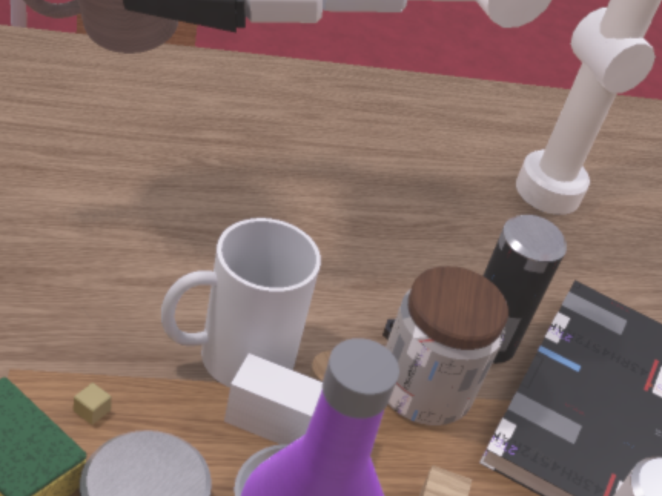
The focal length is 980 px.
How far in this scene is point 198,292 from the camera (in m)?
0.84

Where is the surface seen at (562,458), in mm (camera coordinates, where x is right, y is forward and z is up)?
(182, 754, -165)

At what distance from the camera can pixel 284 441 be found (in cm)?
73.5

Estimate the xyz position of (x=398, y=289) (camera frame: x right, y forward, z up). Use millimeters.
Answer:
(62, 889, -38)

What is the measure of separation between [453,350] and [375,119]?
420 millimetres

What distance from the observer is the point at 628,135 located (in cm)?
115.4

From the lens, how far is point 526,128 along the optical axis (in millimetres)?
1121

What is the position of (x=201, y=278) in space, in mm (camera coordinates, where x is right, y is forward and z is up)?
(-92, 711, -22)

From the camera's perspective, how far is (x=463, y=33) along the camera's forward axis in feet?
9.50

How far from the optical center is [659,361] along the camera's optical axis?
0.85 meters

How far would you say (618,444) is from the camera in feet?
2.54

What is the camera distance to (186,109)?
1.02 meters

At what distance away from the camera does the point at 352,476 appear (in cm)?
44.3
